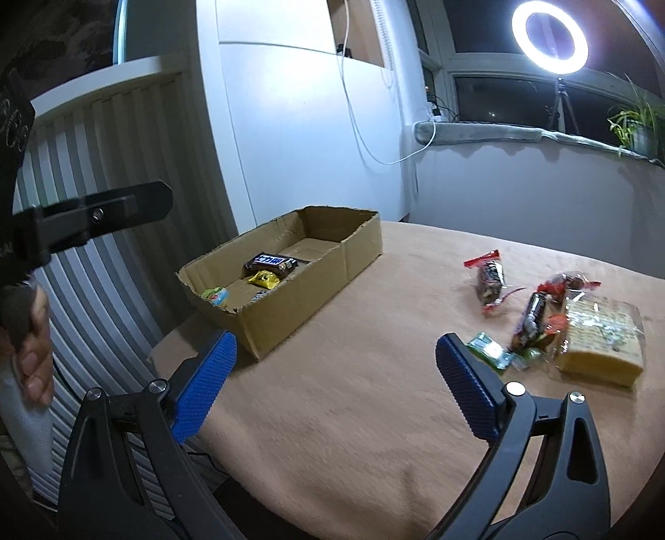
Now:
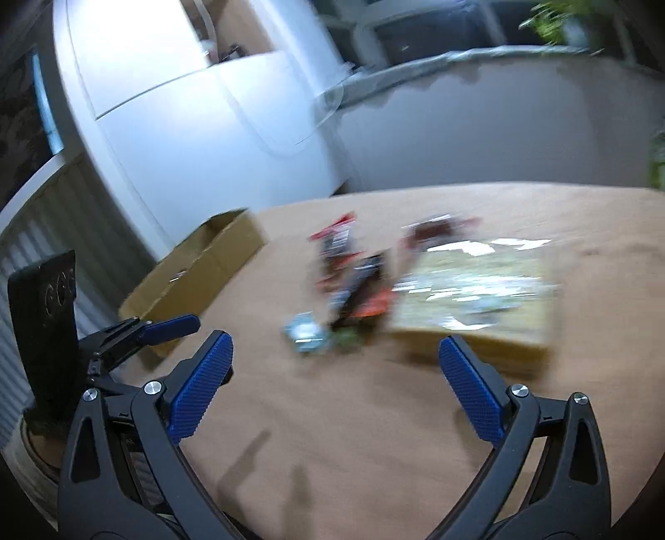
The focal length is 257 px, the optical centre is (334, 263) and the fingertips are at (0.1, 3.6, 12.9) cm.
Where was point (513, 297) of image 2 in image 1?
[626, 336]
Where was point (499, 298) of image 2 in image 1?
[620, 336]
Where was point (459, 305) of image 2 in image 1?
[603, 337]
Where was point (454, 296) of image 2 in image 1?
[600, 331]
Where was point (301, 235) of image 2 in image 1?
[425, 257]
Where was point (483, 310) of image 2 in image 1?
[614, 342]
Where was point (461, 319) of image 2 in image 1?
[603, 346]
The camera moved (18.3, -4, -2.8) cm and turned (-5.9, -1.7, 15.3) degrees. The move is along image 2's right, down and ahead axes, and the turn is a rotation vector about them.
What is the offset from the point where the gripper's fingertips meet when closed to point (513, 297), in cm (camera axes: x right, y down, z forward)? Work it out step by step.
Same point in image 1: (626, 336)
Lens distortion: too large to triangulate
Depth ≈ 12.4 cm
Right of the camera ≈ 10.6 cm
Down from the camera ≈ 2.0 cm
Offset = (right, down, depth) - fingertips = (10.6, 2.0, 12.4) - (0.1, 3.6, 12.9) = (10.5, -1.6, -0.5) cm
Is that point where the fingertips would close? no
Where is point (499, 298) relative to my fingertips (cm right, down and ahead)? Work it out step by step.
Same point in image 1: (620, 336)
Lens distortion: too large to triangulate
Depth ≈ 12.8 cm
Right of the camera ≈ 9.8 cm
Down from the camera ≈ 2.1 cm
Offset = (right, down, depth) - fingertips = (9.8, 2.1, 12.8) - (0.1, 3.6, 12.9) = (9.7, -1.5, -0.1) cm
Is that point where the fingertips would close? no
